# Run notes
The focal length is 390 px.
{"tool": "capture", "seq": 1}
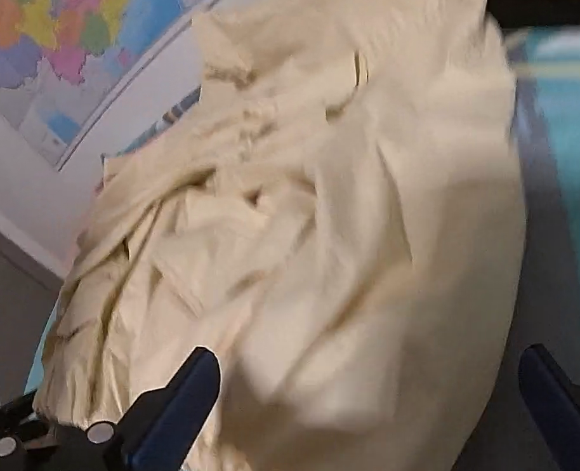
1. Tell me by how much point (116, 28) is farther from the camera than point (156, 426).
Around 45.0 centimetres
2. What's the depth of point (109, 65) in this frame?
Around 59.4 centimetres
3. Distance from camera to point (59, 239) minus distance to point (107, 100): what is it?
Around 65.5 centimetres
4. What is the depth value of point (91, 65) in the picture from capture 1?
Around 60.3 centimetres
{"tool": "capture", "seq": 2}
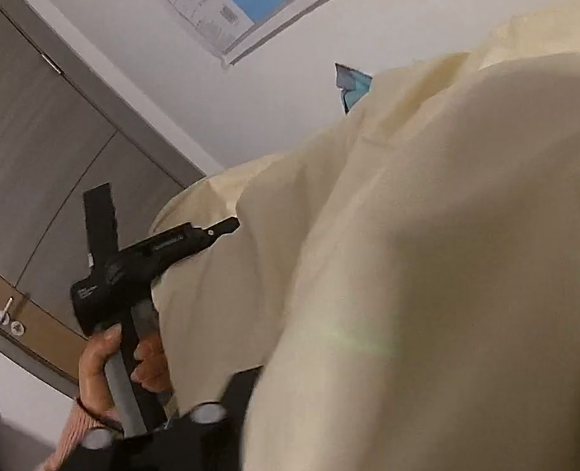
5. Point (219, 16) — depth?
Around 42.0 centimetres
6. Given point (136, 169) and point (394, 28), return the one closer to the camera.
Point (394, 28)
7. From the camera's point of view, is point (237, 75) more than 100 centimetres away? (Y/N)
N
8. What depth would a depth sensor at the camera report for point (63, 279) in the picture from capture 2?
Around 110.1 centimetres
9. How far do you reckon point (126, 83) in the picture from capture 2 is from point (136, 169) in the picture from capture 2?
Around 27.2 centimetres
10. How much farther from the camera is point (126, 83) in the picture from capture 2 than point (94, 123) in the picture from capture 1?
34.3 centimetres
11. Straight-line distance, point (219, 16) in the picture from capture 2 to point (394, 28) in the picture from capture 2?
Around 25.2 centimetres
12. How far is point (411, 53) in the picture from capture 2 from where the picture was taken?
Around 27.8 centimetres
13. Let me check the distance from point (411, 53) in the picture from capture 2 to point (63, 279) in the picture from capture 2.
Around 120.1 centimetres
